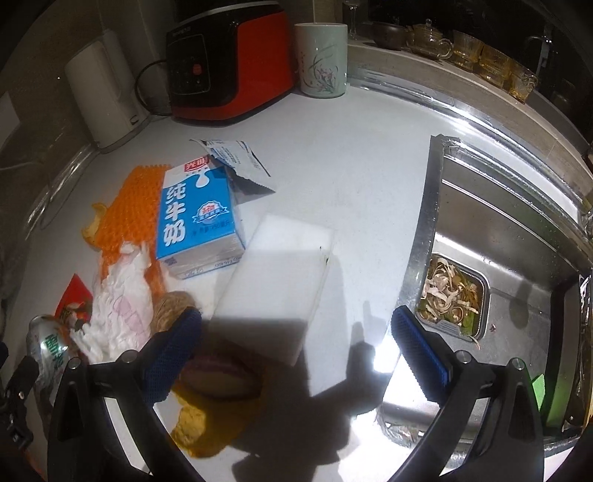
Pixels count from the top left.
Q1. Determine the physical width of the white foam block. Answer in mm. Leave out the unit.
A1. 63

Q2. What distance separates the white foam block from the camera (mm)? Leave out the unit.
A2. 152

